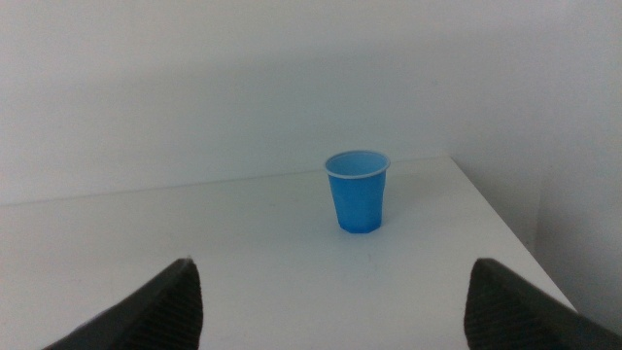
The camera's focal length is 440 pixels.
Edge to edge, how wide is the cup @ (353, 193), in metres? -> Just about 0.054 m.
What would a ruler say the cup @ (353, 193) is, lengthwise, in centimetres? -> About 9.2 cm, I think.
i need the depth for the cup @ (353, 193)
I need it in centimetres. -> It's 45.2 cm away.
